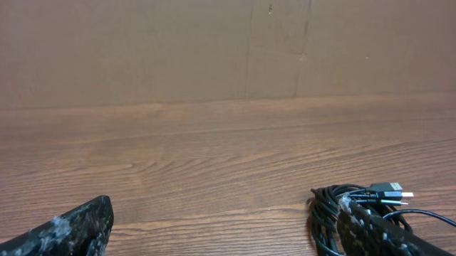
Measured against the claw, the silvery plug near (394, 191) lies right.
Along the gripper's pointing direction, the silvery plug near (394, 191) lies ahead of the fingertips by 16.6cm.
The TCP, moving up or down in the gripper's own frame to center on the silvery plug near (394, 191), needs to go 13.6cm down.
